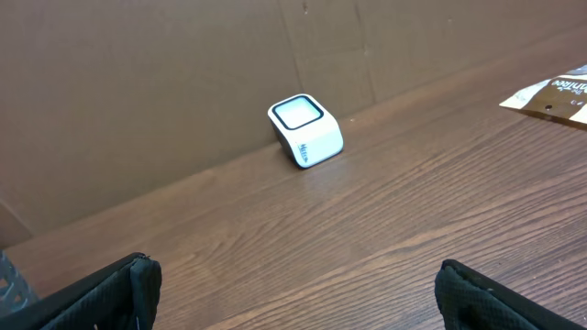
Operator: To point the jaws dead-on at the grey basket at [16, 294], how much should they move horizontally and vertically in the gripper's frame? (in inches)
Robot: Left 10.8 inches; down 6.8 inches
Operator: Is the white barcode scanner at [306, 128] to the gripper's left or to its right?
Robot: Right
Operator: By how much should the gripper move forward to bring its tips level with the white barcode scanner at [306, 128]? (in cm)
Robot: 39.1 centimetres
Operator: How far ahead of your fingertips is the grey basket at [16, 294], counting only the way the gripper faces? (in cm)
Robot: 13.5 centimetres
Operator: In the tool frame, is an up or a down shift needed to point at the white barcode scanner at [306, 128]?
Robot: Down
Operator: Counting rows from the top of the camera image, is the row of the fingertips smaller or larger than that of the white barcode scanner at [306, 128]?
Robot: Larger
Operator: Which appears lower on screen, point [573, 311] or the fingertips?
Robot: Point [573, 311]
